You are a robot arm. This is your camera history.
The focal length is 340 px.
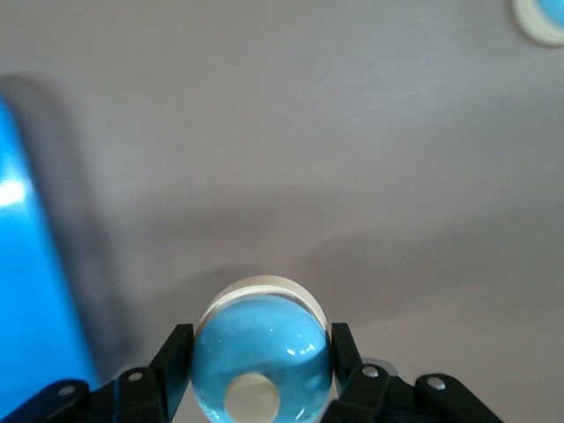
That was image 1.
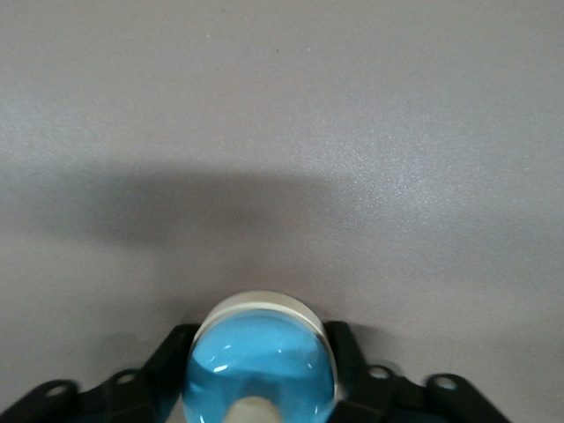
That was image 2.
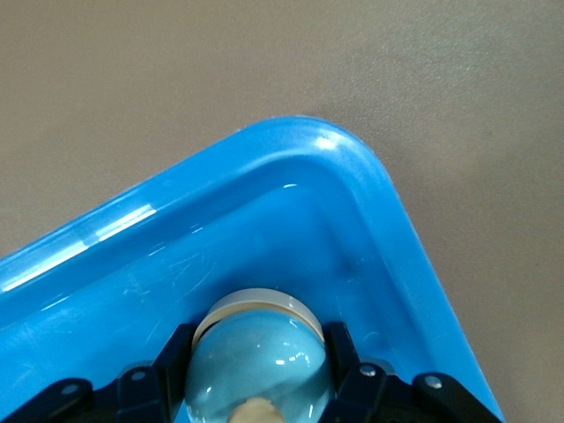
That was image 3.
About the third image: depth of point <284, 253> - 14.8 centimeters
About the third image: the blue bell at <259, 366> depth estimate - 11.6 centimeters
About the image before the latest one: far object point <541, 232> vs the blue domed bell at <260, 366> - point <541, 232>
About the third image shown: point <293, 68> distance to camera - 14.5 centimeters
